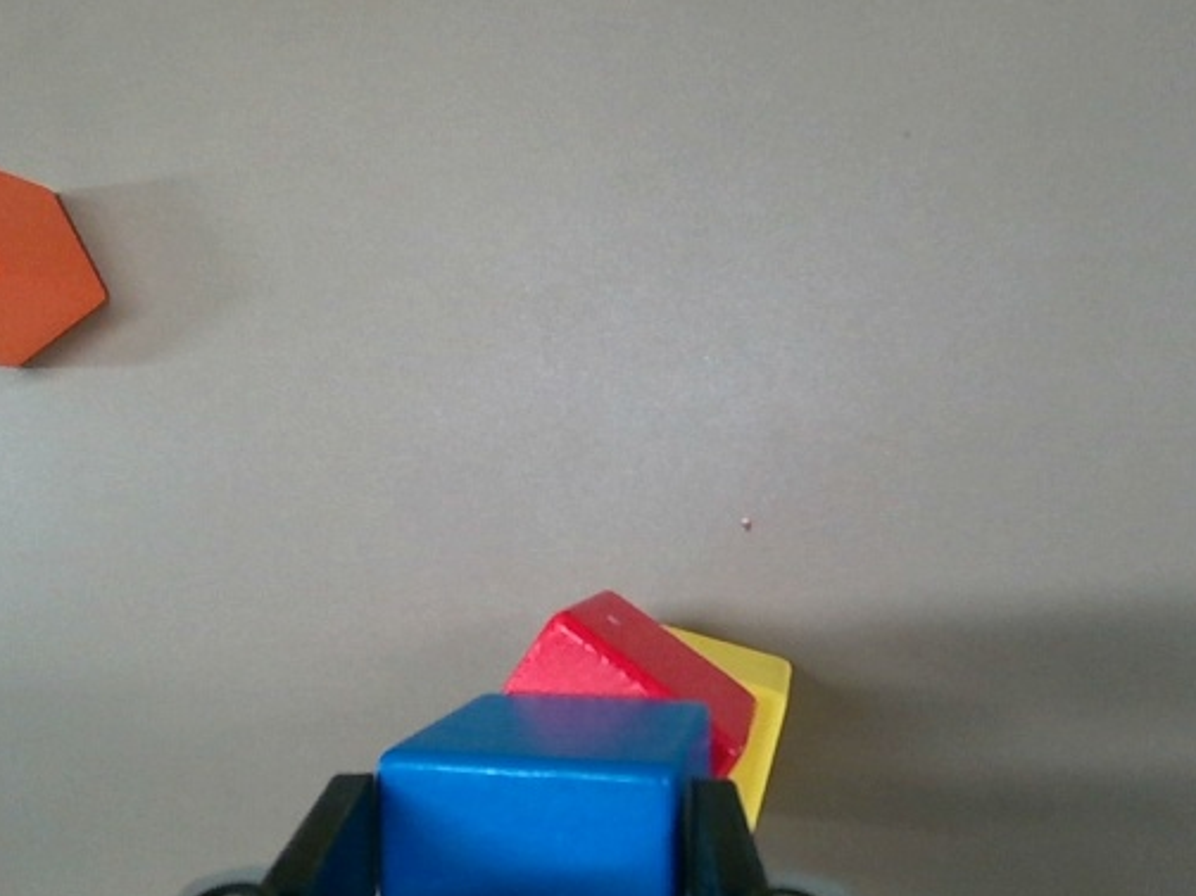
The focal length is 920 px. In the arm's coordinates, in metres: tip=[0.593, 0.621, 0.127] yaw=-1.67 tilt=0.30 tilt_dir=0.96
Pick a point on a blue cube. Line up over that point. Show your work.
Blue cube: at (540, 894)
Spot straight below the gripper: (539, 828)
Offset right in the picture ≈ 0.008 m
Offset up in the picture ≈ -0.002 m
Picture right, in the arm's axes = (cos(yaw), sin(yaw)) = (cos(-1.67), sin(-1.67)) = (-0.099, -0.995)
Picture up, in the arm's axes = (-sin(yaw), cos(yaw)) = (0.995, -0.099)
Move = offset right · picture right + offset up · picture up = 0.008 · (-0.099, -0.995) + (-0.002) · (0.995, -0.099) = (-0.003, -0.008) m
New position = tip + move = (0.593, 0.621) + (-0.003, -0.008) = (0.590, 0.613) m
Distance to move = √((-0.003)² + (-0.008)²) = 0.009 m
Lined up before the move (within 0.02 m)? 0.009 < 0.02, so yes
